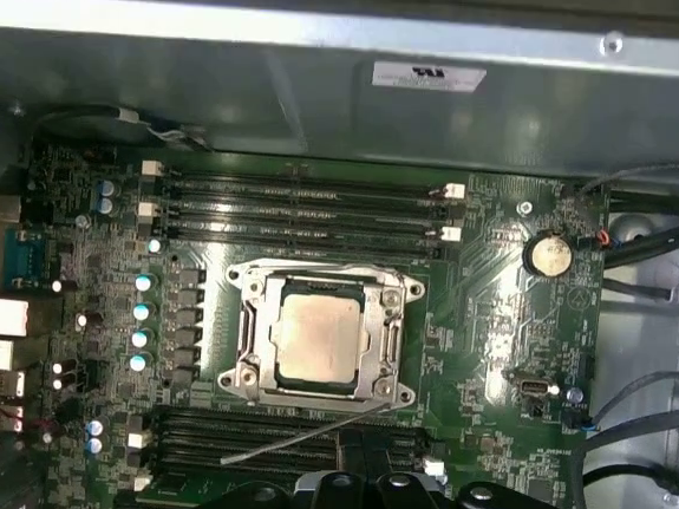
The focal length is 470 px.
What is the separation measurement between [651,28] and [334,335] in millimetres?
179

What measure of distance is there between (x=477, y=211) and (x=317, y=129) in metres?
0.100

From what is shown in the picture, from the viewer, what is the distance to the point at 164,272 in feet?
0.809

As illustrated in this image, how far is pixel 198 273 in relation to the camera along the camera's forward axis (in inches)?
9.49

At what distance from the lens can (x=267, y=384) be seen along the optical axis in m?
0.239

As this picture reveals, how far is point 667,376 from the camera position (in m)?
0.258

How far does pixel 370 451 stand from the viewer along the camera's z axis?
0.138 m

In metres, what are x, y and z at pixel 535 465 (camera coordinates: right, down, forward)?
(0.105, 0.113, 0.245)

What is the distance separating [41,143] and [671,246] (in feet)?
1.122

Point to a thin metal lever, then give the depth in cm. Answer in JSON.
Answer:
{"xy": [301, 435], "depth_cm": 24.3}

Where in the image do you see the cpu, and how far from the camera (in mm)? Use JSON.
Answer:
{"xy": [318, 341], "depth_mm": 238}

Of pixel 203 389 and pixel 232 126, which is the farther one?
pixel 203 389

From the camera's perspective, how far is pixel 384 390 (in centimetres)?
24.0

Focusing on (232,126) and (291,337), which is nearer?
(232,126)

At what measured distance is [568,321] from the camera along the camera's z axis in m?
0.245

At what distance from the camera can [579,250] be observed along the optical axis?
0.805 feet

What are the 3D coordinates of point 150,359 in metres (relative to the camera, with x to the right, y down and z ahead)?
(-0.101, 0.056, 0.245)

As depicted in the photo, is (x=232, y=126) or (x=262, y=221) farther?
(x=262, y=221)

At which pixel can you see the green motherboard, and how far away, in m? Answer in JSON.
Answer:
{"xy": [489, 337], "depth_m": 0.246}

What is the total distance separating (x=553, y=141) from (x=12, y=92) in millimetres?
208

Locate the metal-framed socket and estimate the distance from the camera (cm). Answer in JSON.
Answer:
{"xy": [255, 337], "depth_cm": 24.0}
